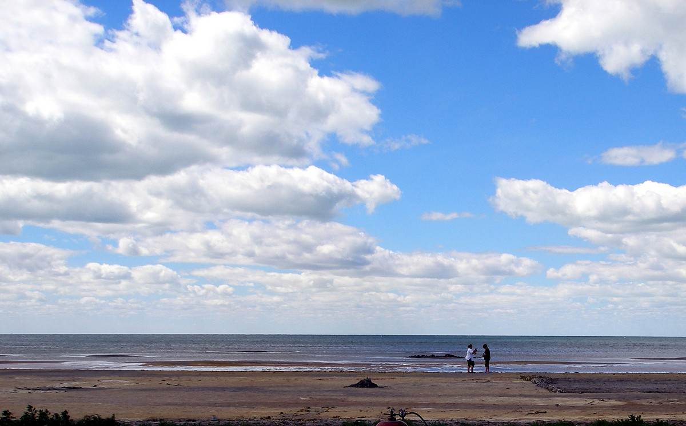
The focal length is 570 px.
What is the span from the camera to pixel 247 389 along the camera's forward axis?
28.7m

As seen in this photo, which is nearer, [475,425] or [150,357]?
[475,425]

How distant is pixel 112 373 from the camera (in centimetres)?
4031

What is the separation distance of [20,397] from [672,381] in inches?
1356

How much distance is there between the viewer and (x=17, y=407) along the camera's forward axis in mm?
21359

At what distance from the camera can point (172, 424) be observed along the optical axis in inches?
639

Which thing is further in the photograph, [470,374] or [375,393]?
[470,374]

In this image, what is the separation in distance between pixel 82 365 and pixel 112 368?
8072 millimetres

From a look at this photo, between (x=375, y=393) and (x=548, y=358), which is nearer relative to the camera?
(x=375, y=393)

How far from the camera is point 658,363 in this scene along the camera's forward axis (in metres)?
66.2

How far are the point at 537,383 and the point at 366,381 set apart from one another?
9.31 m

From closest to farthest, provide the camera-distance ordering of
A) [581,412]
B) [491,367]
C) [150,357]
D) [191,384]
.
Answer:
[581,412] → [191,384] → [491,367] → [150,357]

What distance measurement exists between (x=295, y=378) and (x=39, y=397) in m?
15.0

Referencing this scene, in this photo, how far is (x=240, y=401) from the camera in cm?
2386

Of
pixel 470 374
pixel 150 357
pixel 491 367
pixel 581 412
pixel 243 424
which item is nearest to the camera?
pixel 243 424

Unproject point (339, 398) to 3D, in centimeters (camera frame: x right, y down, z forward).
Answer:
(-16, 797, 2458)

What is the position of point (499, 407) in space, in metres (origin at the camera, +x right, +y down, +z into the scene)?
(5.90, 7.33, 21.61)

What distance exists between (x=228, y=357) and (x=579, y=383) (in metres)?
48.2

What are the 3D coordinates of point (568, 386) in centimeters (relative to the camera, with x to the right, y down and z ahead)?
(1155, 890, 2933)

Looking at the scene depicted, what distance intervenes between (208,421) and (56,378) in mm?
22266

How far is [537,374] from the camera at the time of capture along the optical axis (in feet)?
124

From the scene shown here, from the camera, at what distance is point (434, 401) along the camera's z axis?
77.3 ft

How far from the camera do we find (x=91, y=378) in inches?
1372
